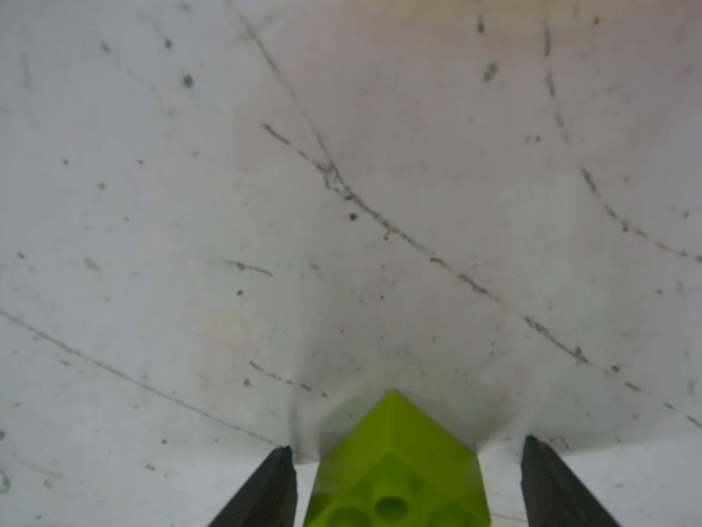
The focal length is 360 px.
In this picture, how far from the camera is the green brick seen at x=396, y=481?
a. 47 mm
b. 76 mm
b
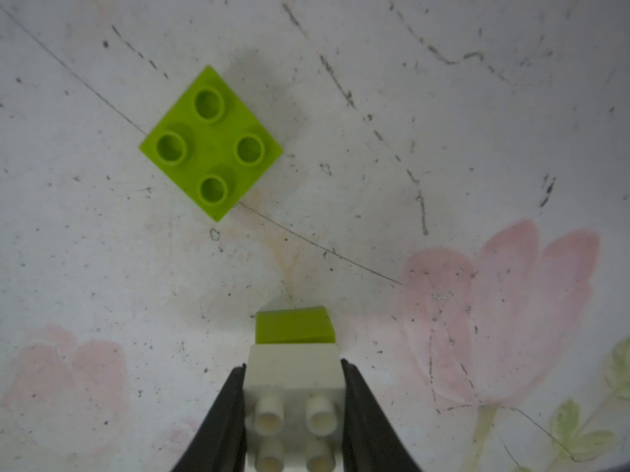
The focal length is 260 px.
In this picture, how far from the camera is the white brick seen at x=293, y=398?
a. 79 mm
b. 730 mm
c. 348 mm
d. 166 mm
a
